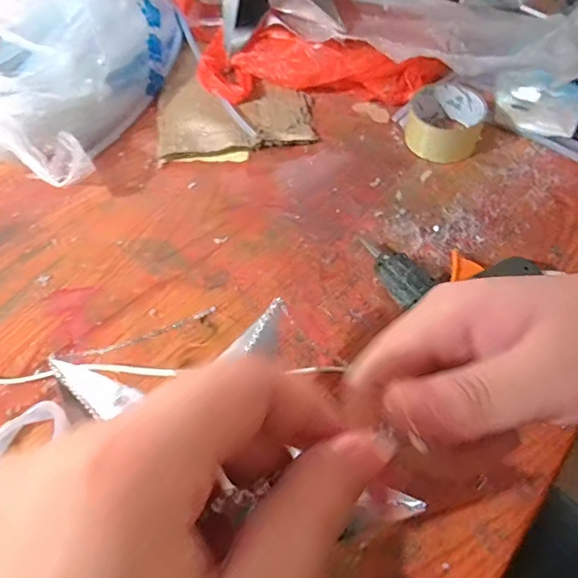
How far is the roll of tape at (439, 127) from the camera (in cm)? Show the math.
Endpoints: (400, 122), (486, 122)
Actual span ≈ 9.3 cm
Apparent span = 486 − 400 = 86 px
Focal length ≈ 480 px
Depth = focal length × actual span / apparent span = 480 × 9.3 / 86 = 51.9 cm
